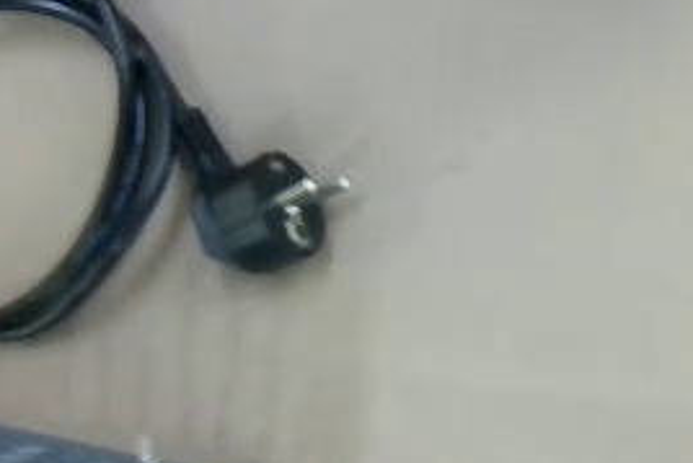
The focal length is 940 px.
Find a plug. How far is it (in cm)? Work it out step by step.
Location: (257, 213)
Opposite edges: (201, 186), (325, 238)
Apparent size = sqrt((325 - 201)^2 + (238 - 186)^2) = 134 px
True size ≈ 4.5 cm
Distance = focal length * true size / apparent size = 940 * 4.5 / 134 = 31.6 cm
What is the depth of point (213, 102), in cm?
32.4
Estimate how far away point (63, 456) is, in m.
0.323
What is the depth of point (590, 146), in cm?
31.2
